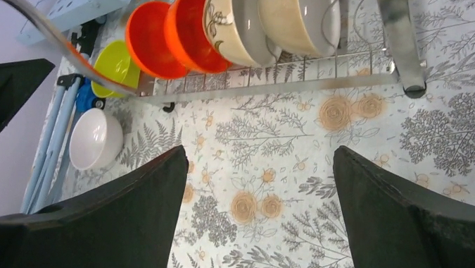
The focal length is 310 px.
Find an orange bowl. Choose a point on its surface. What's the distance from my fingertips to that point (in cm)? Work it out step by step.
Where the fingertips would meet: at (259, 150), depth ≈ 14.9 cm
Orange bowl: at (153, 58), depth ≈ 37.0 cm
Ahead = object depth - fingertip depth = 37.0 - 14.9 = 22.1 cm
Right of the fingertips ≈ -13.0 cm
Down from the fingertips ≈ -8.5 cm
Distance = sqrt(ahead^2 + right^2 + down^2) = sqrt(22.1^2 + (-13.0)^2 + (-8.5)^2) = 27.0 cm
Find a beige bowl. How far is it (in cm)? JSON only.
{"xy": [234, 32], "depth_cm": 30.9}
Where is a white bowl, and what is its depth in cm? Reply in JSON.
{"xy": [97, 134], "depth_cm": 58.0}
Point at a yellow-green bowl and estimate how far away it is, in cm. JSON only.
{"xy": [116, 66], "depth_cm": 60.5}
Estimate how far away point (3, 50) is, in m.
0.723
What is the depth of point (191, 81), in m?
0.511
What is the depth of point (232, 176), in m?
0.425
